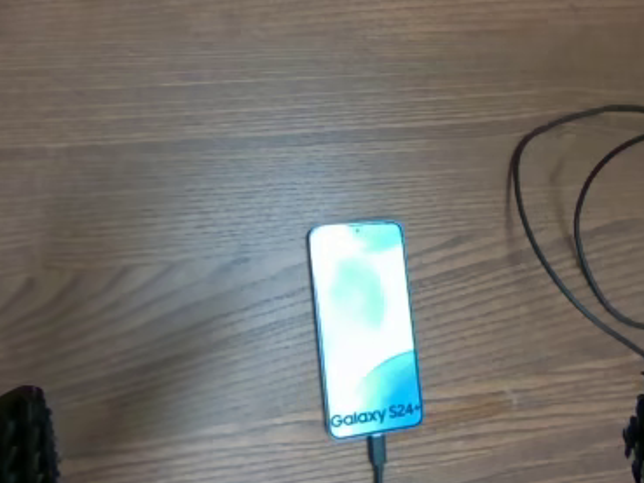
width (the phone): 74 mm.
estimated depth of the phone: 436 mm.
